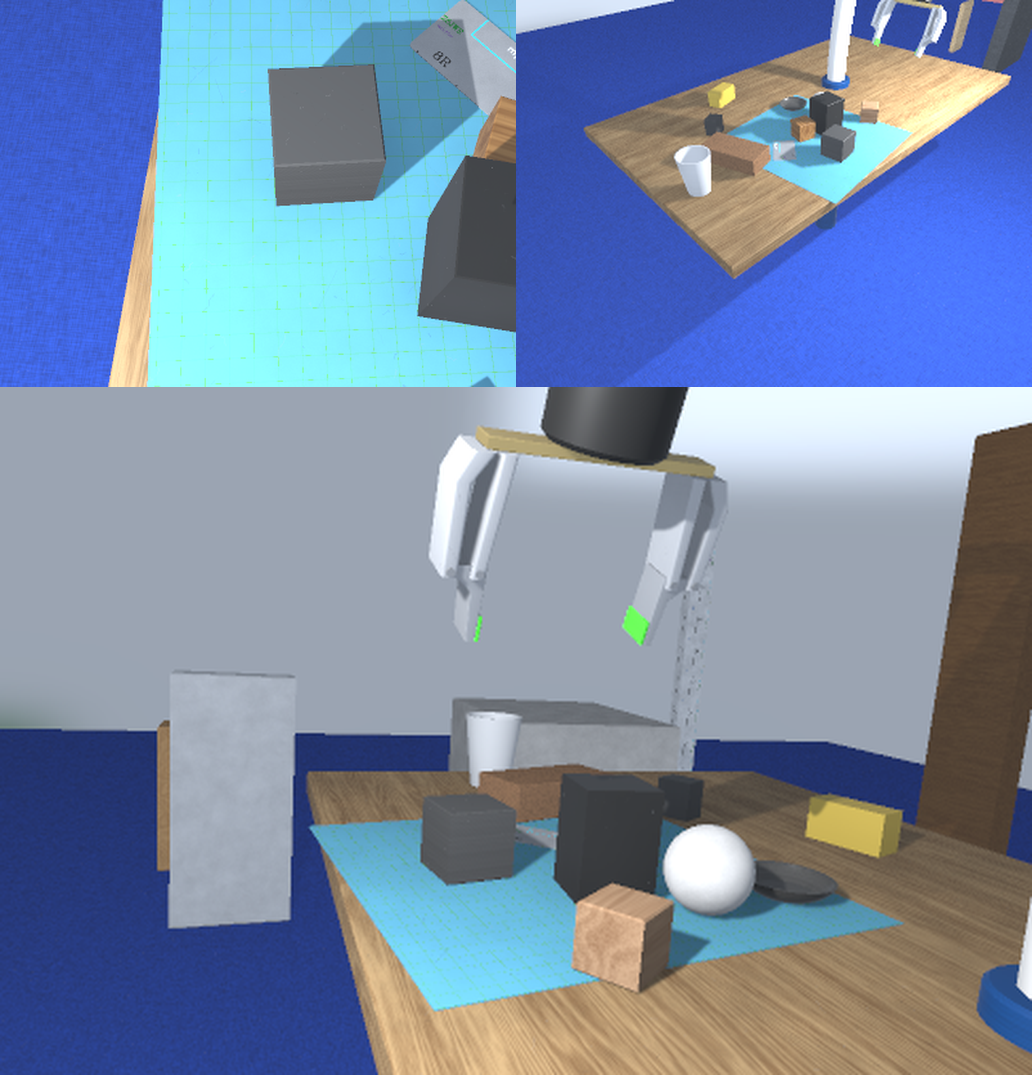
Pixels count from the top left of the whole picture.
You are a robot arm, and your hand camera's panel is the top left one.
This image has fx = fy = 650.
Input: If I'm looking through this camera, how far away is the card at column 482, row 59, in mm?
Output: 415 millimetres
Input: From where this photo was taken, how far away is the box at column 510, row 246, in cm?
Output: 27.7 centimetres
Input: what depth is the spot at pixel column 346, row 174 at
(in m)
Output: 0.344 metres
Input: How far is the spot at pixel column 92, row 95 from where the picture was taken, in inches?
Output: 44.8 inches
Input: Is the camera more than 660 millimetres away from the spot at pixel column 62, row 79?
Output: Yes
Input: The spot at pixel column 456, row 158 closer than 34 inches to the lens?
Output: Yes
